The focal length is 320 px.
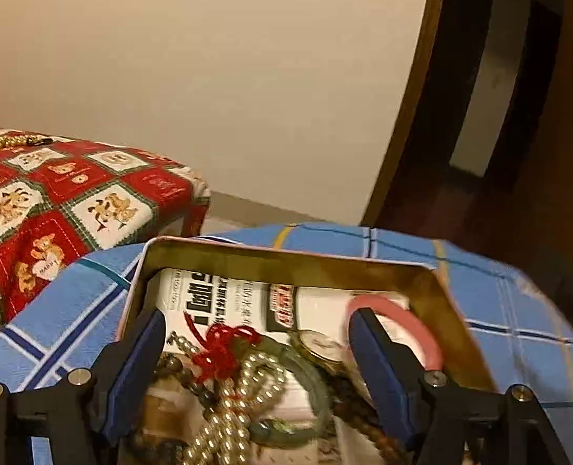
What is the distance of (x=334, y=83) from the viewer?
1078 mm

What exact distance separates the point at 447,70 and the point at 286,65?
6.602 feet

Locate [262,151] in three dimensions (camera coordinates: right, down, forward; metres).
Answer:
(-0.091, -0.318, 1.248)

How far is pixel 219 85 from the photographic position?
1.114 meters

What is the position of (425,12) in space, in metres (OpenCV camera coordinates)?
(0.519, -0.779, 0.884)

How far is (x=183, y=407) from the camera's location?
14.3cm

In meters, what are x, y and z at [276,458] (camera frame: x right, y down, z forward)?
(-0.002, 0.114, 0.134)

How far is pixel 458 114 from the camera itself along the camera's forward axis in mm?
2478

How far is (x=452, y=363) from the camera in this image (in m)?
0.182

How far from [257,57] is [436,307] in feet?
3.621

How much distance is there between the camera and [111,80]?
111.1 centimetres

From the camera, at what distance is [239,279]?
21.0 cm

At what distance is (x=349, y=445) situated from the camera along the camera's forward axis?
0.147 meters

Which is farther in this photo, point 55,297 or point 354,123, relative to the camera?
point 354,123

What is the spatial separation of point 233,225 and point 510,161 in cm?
265.8

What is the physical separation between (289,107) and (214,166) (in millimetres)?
396

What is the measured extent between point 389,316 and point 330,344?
6.4 cm

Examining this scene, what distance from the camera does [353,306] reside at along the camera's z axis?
222 mm

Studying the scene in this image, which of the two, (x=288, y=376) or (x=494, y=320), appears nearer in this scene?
(x=288, y=376)

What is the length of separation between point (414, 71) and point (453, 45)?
180.3 cm

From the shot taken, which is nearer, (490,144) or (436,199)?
(436,199)

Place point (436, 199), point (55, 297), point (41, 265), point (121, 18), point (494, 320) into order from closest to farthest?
1. point (55, 297)
2. point (41, 265)
3. point (494, 320)
4. point (121, 18)
5. point (436, 199)

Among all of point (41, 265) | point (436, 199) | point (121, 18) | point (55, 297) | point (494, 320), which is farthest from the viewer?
point (436, 199)
